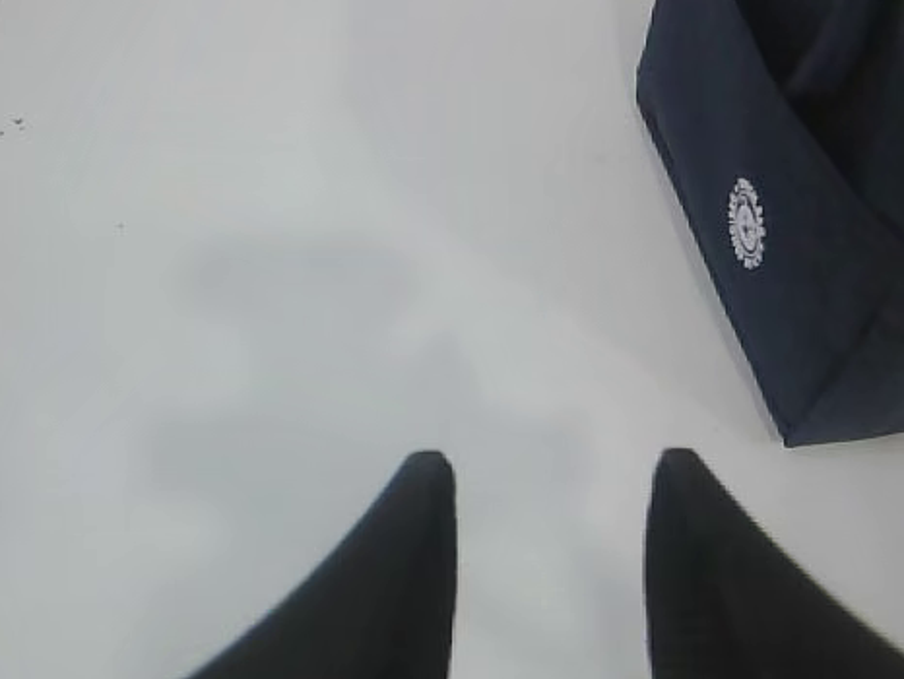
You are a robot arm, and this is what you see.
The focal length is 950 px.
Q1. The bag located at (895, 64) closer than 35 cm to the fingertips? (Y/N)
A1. Y.

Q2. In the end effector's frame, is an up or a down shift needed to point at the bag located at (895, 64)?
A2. Up.

